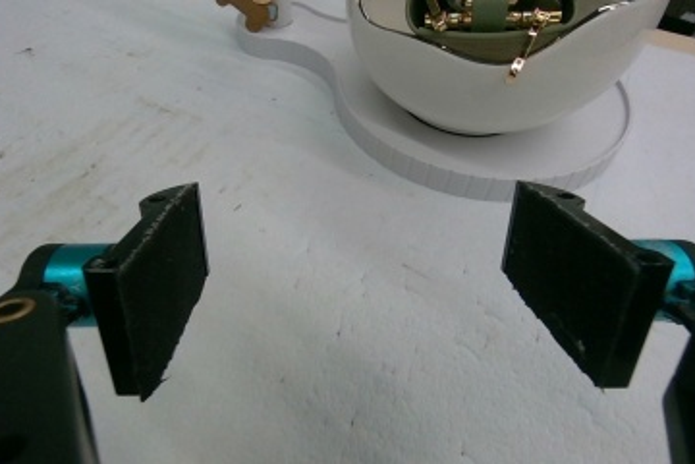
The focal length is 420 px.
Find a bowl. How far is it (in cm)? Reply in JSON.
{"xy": [493, 91], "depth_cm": 16.6}
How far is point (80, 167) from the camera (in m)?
0.22
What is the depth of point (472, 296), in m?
0.17
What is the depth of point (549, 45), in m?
0.15
